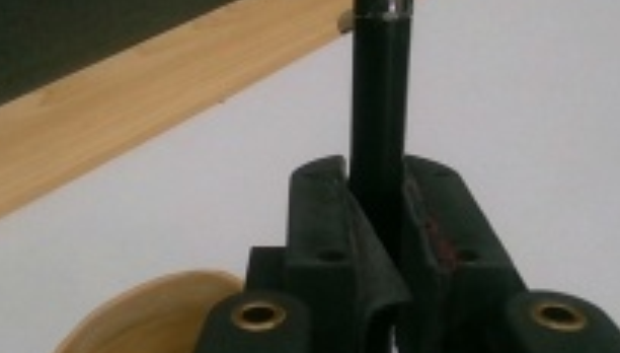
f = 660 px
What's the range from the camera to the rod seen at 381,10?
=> 9.1 cm.
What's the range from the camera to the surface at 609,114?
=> 39.6 cm.
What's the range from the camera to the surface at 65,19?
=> 151.3 cm.
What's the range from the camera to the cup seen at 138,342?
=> 22.1 cm.
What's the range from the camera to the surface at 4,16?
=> 149.9 cm.
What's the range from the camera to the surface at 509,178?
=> 35.7 cm.
